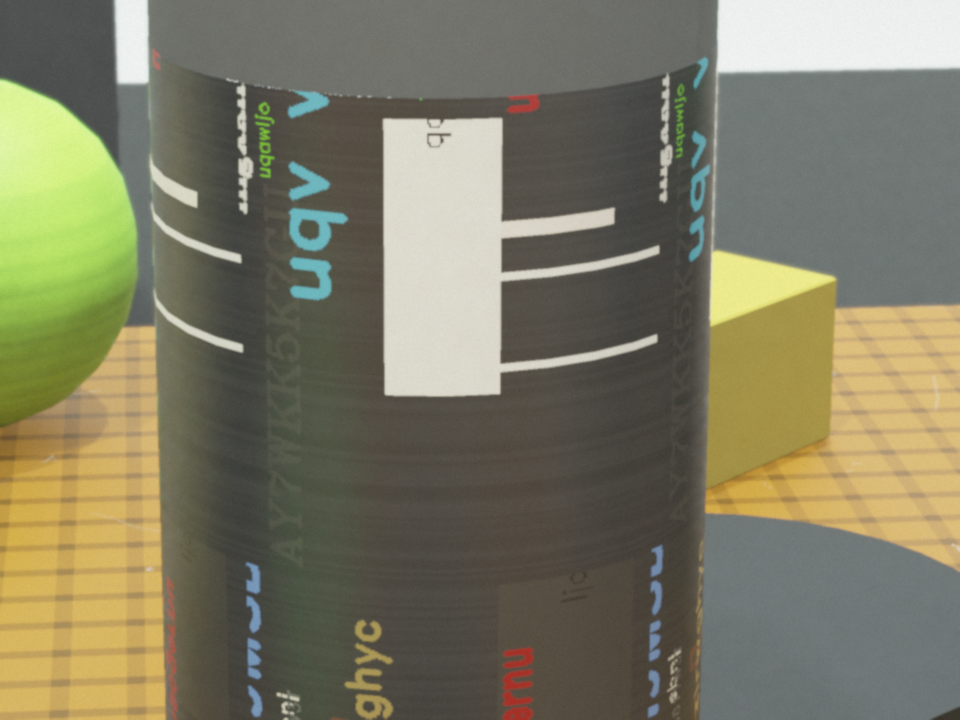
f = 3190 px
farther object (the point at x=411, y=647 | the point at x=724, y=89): the point at x=724, y=89
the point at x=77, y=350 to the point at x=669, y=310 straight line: 0.234 metres
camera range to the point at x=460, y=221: 0.355 metres
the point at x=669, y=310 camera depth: 0.373 metres
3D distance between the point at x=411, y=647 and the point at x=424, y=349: 0.036 metres
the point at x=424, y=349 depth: 0.360 metres
